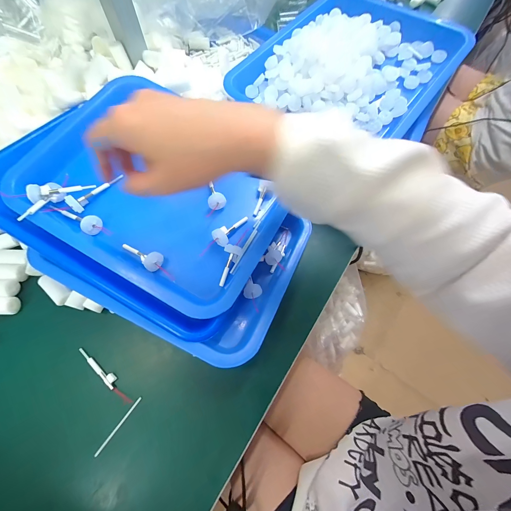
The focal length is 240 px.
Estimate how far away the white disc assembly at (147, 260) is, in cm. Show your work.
Edges: (122, 244), (173, 280)
True size ≈ 6.7 cm
Size in pixels = √((173 - 122)² + (280 - 244)²) = 62 px
Distance from the camera = focal length · true size / size in pixels = 240 · 6.7 / 62 = 25.9 cm
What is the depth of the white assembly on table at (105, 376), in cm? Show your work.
Edges: (79, 349), (132, 403)
True size ≈ 8.3 cm
Size in pixels = √((132 - 79)² + (403 - 349)²) = 76 px
Distance from the camera = focal length · true size / size in pixels = 240 · 8.3 / 76 = 26.2 cm
